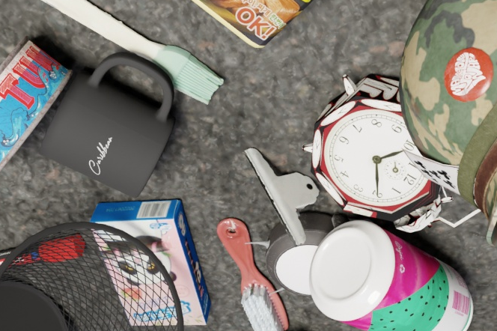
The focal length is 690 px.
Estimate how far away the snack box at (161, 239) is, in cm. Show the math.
Edges: (98, 204), (206, 323)
Real span ≈ 16.6 cm
Span in the image = √((206 − 98)² + (323 − 204)²) = 161 px
Distance = focal length × real span / span in the image = 690 × 16.6 / 161 = 71.1 cm
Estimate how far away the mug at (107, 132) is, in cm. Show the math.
Edges: (145, 58), (86, 175)
Real span ≈ 10.9 cm
Span in the image = √((145 − 86)² + (175 − 58)²) = 131 px
Distance = focal length × real span / span in the image = 690 × 10.9 / 131 = 57.4 cm
